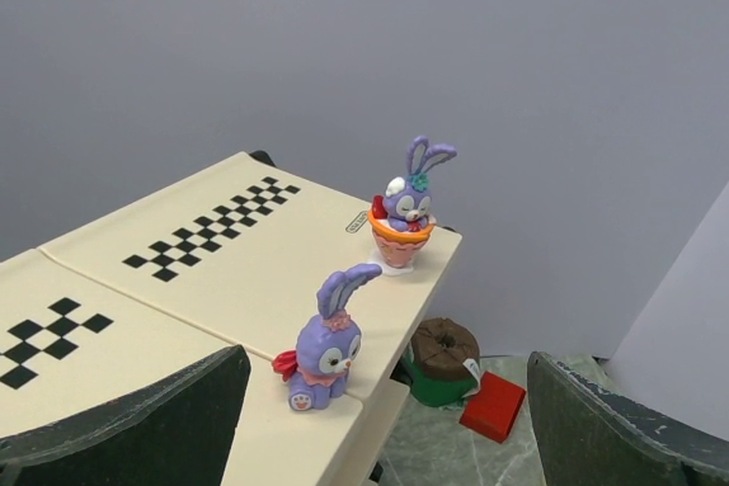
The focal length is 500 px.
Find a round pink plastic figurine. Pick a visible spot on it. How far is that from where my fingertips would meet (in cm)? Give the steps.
Where the fingertips would meet: at (384, 360), depth ≈ 14.9 cm
Round pink plastic figurine: at (401, 221), depth ≈ 36.3 cm
Ahead = object depth - fingertip depth = 36.3 - 14.9 = 21.4 cm
Right of the fingertips ≈ 0.4 cm
Down from the fingertips ≈ -7.6 cm
Distance = sqrt(ahead^2 + right^2 + down^2) = sqrt(21.4^2 + 0.4^2 + (-7.6)^2) = 22.7 cm
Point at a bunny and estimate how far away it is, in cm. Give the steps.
Pixel: (408, 197)
Edges: (396, 230), (431, 146)
Apparent size = sqrt((431 - 396)^2 + (230 - 146)^2) = 91 px
True size ≈ 6.4 cm
Depth = focal length * true size / apparent size = 500 * 6.4 / 91 = 35.2 cm
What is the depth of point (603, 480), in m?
0.090
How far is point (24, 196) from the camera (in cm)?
70.4
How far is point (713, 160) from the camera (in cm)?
81.8
